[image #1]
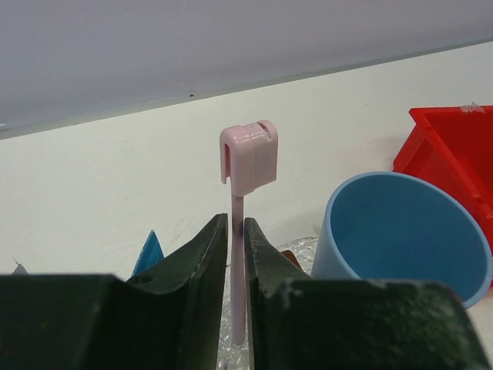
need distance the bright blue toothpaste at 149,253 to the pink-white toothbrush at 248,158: 2.1 in
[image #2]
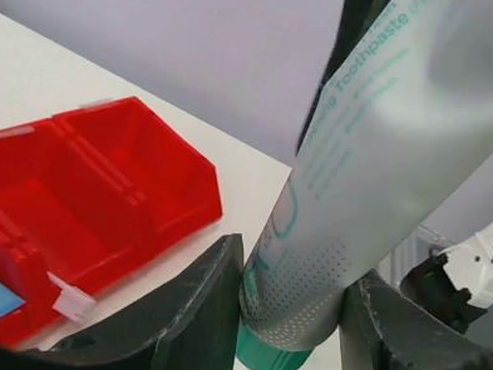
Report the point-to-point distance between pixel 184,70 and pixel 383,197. 29.2 in
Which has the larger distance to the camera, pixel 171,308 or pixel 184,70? Pixel 184,70
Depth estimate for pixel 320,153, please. 3.9 in
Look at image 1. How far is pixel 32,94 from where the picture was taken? 15.7 in
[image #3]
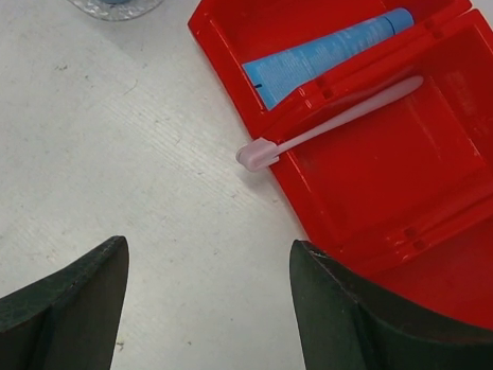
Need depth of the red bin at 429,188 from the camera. 14.5 in
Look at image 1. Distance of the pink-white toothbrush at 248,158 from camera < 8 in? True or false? True
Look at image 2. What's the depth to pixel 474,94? 3.1 in
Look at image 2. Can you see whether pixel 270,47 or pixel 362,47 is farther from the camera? Pixel 270,47
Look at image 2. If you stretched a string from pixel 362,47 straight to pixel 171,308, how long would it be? 2.4 in
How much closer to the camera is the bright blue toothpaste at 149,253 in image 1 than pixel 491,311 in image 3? 9.3 in
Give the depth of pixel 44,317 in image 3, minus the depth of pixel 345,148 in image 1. -12.5 in
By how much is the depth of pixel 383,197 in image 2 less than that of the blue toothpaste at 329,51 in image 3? 9.9 in
